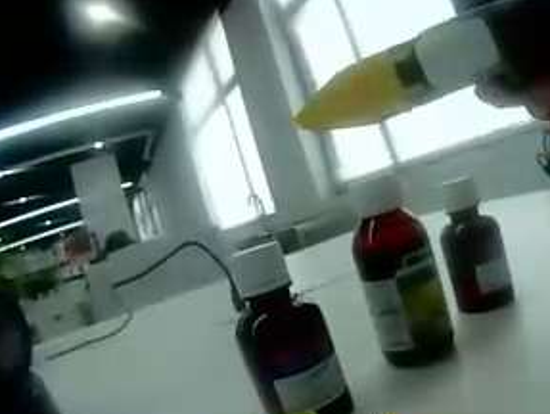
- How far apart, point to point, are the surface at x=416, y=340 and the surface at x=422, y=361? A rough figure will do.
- 17 mm
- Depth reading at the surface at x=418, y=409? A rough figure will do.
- 182 mm
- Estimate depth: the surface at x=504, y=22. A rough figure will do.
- 126 mm
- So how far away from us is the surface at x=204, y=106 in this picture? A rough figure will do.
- 3334 mm
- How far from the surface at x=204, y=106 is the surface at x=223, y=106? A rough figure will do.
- 352 mm
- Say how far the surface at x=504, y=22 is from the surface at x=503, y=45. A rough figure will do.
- 10 mm
